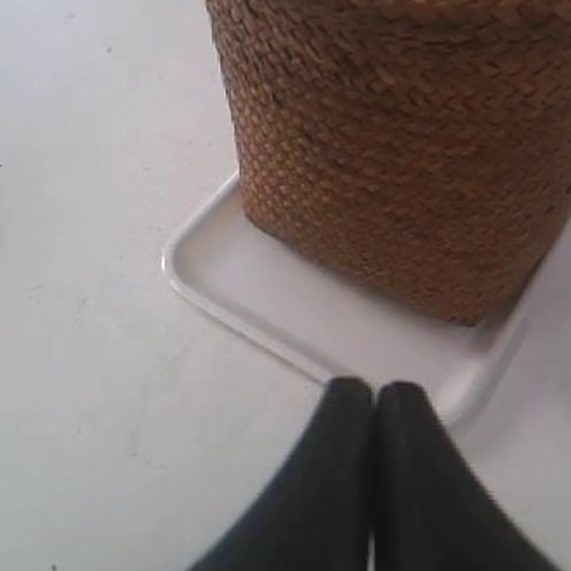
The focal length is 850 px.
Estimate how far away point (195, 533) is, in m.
0.401
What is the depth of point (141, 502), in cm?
40.8
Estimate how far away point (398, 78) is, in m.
0.330
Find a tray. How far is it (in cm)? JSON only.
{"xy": [323, 315], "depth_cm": 48.4}
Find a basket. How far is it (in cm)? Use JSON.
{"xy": [446, 98], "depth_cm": 33.6}
